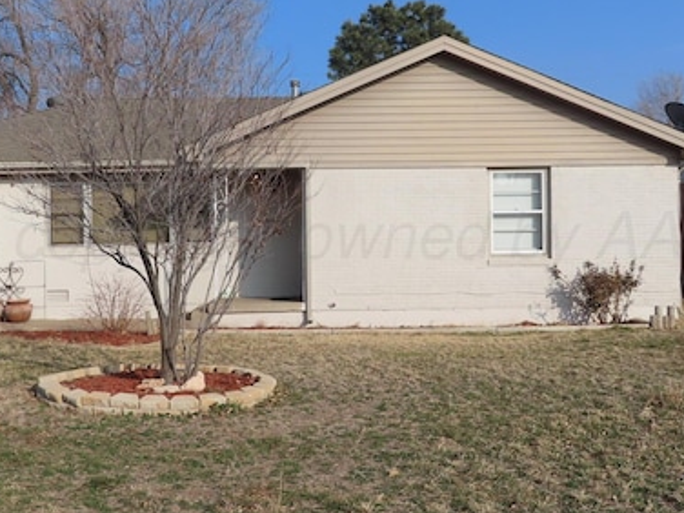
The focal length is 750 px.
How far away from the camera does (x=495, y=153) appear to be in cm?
1286

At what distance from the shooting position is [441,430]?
6.39 meters

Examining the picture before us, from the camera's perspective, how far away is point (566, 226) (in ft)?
43.0

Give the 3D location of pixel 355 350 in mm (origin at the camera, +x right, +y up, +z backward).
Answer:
(172, -1291, -10479)

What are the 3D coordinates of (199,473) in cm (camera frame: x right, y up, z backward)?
(-99, -151, -516)

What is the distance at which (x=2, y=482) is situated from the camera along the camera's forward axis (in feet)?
15.9

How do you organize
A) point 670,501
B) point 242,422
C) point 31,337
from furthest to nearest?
point 31,337, point 242,422, point 670,501

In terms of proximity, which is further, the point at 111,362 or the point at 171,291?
the point at 111,362

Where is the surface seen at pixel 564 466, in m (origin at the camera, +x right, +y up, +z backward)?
(1.55, -1.47, -5.50)

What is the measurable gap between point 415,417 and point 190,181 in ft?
9.93

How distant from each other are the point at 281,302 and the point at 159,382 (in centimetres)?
567

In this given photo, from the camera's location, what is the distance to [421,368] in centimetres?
910

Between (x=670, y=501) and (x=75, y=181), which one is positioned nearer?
(x=670, y=501)

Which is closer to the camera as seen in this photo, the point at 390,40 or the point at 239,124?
the point at 239,124

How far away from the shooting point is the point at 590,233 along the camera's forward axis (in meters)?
13.2

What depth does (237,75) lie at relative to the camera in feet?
28.3

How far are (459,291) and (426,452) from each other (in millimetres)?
7312

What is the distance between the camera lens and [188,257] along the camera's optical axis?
759cm

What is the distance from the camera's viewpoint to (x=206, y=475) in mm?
5130

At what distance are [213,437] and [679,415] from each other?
4.07 m

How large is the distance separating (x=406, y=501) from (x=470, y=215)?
8595 mm

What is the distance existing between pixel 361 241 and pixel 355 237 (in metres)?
0.11

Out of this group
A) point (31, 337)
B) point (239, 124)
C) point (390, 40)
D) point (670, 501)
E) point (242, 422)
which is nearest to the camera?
point (670, 501)
